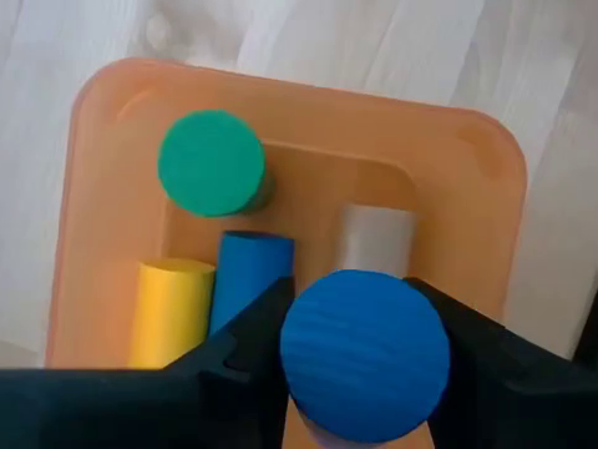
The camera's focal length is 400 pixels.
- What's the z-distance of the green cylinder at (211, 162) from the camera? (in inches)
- Its depth is about 4.5 inches.
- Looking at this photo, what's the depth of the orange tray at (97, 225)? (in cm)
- Depth: 17.5 centimetres.
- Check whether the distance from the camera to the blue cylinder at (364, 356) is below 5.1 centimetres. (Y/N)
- N
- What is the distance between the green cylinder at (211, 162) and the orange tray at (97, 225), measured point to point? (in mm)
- Roughly 90 millimetres in a straight line.
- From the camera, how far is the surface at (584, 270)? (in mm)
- The camera is 186 millimetres from the surface at (584, 270).
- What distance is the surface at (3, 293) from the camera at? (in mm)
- The surface at (3, 293) sits about 175 millimetres away.
